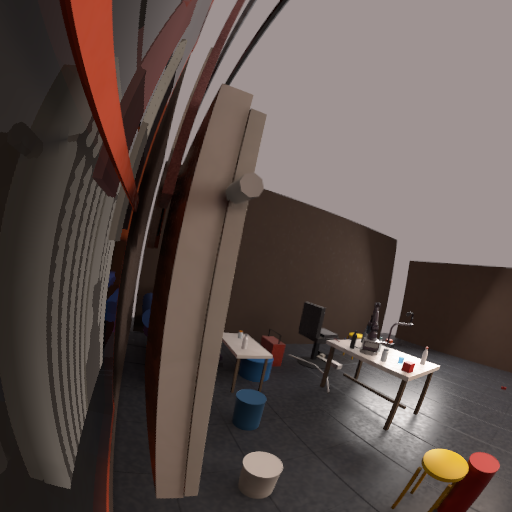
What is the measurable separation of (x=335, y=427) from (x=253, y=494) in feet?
4.361

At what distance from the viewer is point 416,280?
22.452 ft

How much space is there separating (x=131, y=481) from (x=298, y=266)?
15.078 ft

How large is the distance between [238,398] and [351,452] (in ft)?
3.877

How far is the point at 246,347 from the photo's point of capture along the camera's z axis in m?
2.886

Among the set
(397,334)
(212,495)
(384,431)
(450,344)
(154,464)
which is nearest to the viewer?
(154,464)

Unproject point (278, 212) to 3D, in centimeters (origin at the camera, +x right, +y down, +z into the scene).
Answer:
(44.2, -85.5, 485.0)

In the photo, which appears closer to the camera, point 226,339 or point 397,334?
point 226,339

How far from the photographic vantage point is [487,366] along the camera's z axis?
3.982 meters

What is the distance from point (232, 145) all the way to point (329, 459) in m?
2.339

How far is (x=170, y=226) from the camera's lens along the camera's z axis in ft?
3.909

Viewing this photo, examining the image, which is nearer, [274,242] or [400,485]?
[400,485]

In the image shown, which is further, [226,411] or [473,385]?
[473,385]

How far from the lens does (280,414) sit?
7.483 feet

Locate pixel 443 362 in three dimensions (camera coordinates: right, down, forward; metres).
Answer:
(4.563, 2.592, 4.493)

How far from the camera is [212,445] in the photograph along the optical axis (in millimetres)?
1604

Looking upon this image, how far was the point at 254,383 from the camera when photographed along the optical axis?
296.3 cm

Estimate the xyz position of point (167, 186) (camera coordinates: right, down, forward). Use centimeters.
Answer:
(-30.4, -23.9, 80.1)

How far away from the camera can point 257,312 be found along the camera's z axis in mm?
4754

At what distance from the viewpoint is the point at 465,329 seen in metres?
4.943

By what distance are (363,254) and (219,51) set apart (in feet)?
19.243

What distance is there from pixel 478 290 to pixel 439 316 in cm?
144.8

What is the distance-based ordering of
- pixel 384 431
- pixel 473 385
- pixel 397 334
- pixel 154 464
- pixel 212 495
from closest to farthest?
pixel 154 464 < pixel 212 495 < pixel 384 431 < pixel 473 385 < pixel 397 334
